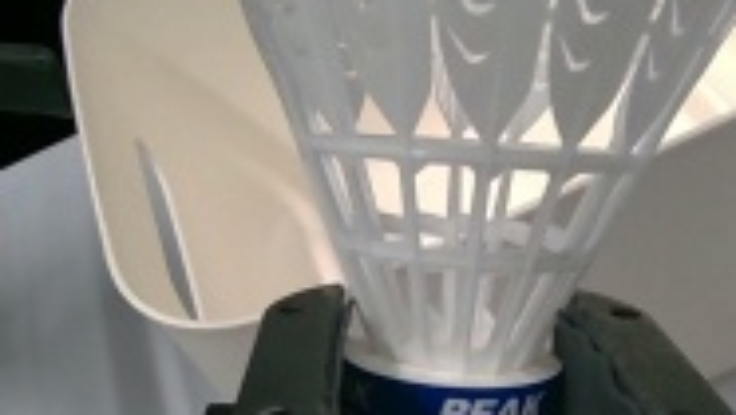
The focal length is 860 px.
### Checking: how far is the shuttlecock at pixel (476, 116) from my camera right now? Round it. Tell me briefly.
It's roughly 7 centimeters from the lens.

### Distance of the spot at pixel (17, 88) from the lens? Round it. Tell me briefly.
30 centimeters, roughly.

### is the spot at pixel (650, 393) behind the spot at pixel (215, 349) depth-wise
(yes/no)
no

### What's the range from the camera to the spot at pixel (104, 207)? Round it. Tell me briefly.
The depth is 22 centimeters.

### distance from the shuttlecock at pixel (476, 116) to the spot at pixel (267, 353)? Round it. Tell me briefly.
Approximately 3 centimeters.

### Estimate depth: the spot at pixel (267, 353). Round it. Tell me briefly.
Somewhere near 8 centimeters.

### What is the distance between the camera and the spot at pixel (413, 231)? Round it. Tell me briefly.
Close to 7 centimeters.

